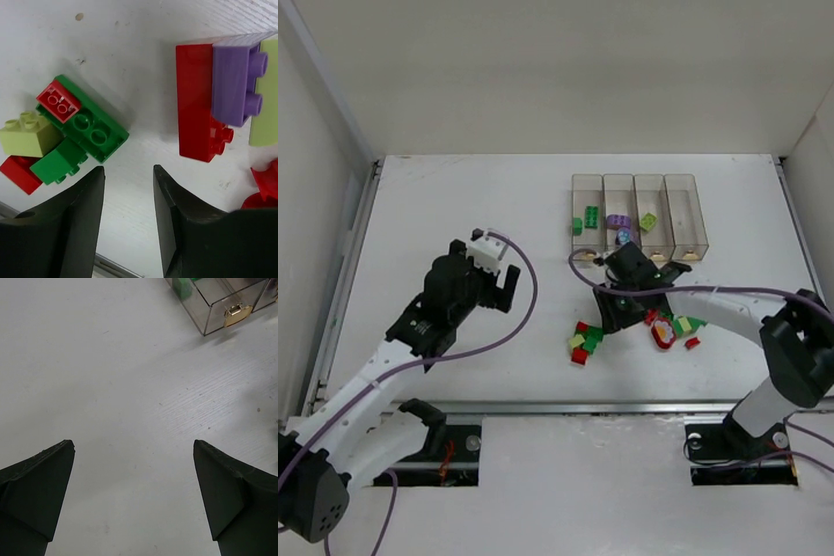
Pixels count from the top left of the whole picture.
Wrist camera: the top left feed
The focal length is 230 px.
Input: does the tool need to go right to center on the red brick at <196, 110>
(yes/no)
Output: yes
